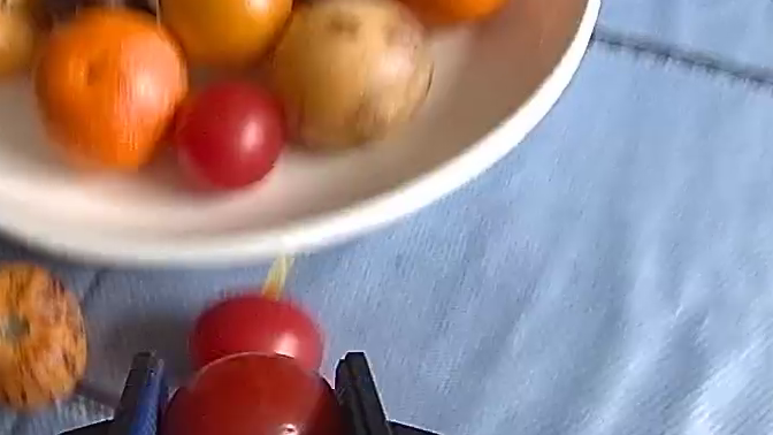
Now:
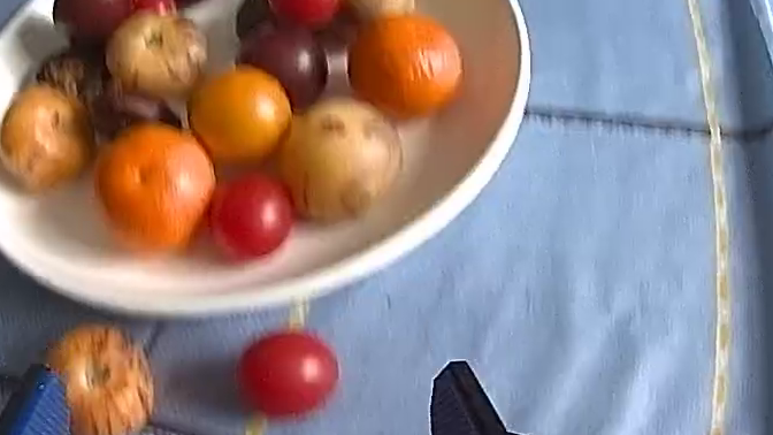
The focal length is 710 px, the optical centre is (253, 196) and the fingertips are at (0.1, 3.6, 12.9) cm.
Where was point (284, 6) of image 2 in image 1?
out of view
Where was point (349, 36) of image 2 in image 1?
out of view
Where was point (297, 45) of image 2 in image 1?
out of view
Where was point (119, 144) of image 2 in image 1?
[65, 31]
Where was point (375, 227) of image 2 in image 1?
[390, 164]
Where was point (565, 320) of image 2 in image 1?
[620, 310]
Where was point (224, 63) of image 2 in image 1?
out of view
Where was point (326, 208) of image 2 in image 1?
[327, 132]
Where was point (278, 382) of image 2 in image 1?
[244, 359]
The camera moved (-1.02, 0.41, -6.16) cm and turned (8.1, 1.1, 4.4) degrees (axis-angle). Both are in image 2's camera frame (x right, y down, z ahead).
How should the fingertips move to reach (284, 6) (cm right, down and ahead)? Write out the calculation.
Same point in image 1: out of view, so can't triangulate
Depth by eye ≈ 29.9 cm
Right of the camera ≈ 1.4 cm
Down from the camera ≈ -8.2 cm
From the fingertips = (right, down, depth) − fingertips = (1.4, -8.2, 29.9) − (0.1, 3.6, 12.9) = (1.3, -11.8, 17.0) cm
Between the fingers? no
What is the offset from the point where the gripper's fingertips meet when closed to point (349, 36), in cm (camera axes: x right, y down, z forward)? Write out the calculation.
Same point in image 1: out of view, so can't triangulate
Depth by eye ≈ 31.5 cm
Right of the camera ≈ 4.3 cm
Down from the camera ≈ -7.3 cm
From the fingertips = (right, down, depth) − fingertips = (4.3, -7.3, 31.5) − (0.1, 3.6, 12.9) = (4.2, -10.9, 18.6) cm
Between the fingers? no
